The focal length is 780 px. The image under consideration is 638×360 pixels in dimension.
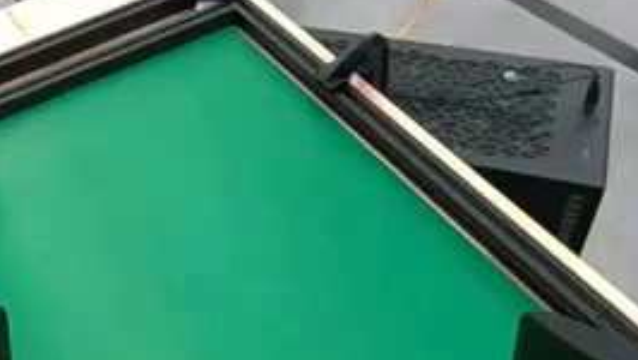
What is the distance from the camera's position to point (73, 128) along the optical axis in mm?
652

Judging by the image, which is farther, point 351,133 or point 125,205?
point 351,133

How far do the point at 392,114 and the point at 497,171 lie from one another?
0.398 meters

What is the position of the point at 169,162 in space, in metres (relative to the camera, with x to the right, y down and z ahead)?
(-0.123, -0.015, 0.624)

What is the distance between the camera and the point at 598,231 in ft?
5.660

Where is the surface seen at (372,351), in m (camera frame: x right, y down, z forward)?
(0.032, 0.109, 0.503)

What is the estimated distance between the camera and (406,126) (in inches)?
25.05

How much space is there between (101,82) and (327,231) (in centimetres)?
26.8

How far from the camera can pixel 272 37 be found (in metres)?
0.724

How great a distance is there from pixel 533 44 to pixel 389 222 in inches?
69.51

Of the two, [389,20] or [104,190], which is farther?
[389,20]

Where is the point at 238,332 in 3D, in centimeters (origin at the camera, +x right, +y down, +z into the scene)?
(-5.4, 10.0, 50.9)

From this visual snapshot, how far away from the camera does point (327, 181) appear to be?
0.611m

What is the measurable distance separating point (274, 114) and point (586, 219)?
51.6 centimetres

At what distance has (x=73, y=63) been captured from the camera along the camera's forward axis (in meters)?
0.699

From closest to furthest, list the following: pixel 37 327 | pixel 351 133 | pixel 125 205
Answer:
pixel 37 327 < pixel 125 205 < pixel 351 133

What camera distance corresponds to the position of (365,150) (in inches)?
25.01

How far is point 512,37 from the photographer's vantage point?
2.243 metres

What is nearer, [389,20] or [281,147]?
[281,147]

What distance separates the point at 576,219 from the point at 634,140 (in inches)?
39.70

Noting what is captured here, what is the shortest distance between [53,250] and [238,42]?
285 mm

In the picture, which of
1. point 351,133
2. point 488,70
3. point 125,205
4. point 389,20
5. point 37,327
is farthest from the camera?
point 389,20

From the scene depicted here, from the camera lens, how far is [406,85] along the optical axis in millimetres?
1116
